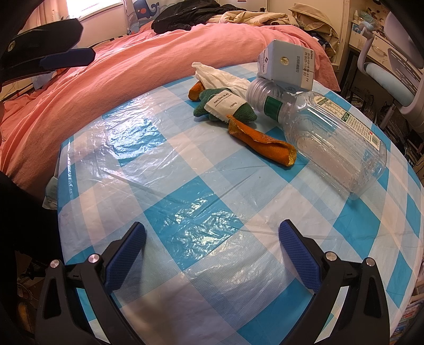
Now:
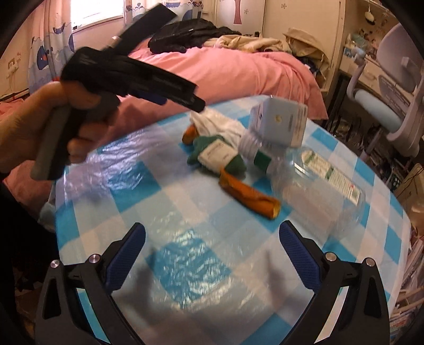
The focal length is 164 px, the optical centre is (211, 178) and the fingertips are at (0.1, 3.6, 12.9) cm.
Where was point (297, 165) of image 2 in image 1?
[310, 105]
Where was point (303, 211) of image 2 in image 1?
[321, 162]
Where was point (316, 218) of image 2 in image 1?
[335, 171]
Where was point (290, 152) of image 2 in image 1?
[301, 95]
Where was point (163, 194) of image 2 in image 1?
[168, 145]
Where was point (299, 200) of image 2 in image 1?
[316, 149]
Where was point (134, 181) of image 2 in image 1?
[138, 136]
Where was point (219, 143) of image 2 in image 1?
[226, 93]
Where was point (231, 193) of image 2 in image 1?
[241, 140]
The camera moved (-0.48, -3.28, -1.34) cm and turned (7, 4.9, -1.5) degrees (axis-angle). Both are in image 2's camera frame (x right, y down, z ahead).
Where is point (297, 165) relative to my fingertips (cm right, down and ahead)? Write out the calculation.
Match in image 1: (310, 105)
Lens distortion: too large to triangulate
Depth: about 14.0 cm
Right of the camera: about 8.2 cm
Down from the camera: about -1.2 cm
From the fingertips = (right, down, depth) - fingertips = (8.2, -1.2, 14.0) - (0.1, 3.6, 12.9) = (8.1, -4.8, 1.1) cm
Between the fingers? no
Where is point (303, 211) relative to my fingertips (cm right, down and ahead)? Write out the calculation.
Match in image 1: (321, 162)
Lens distortion: too large to triangulate
Depth: about 16.0 cm
Right of the camera: about 10.2 cm
Down from the camera: about 3.7 cm
From the fingertips = (right, down, depth) - fingertips = (10.2, 3.7, 16.0) - (0.1, 3.6, 12.9) = (10.1, 0.1, 3.1) cm
Between the fingers? no
